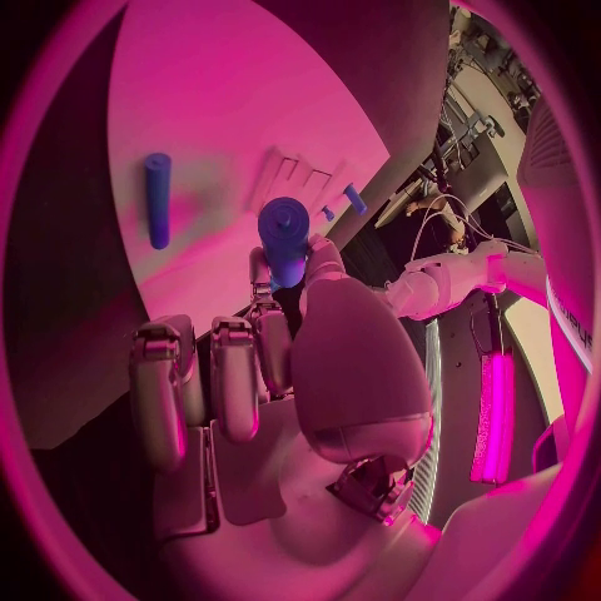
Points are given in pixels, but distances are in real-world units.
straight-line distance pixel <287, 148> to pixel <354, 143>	0.105m
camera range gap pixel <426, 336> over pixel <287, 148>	2.467m
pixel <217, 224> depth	0.136m
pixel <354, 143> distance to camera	0.165m
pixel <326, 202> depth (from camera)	0.238m
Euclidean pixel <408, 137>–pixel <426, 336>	3.335m
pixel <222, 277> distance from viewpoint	0.214m
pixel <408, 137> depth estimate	0.237m
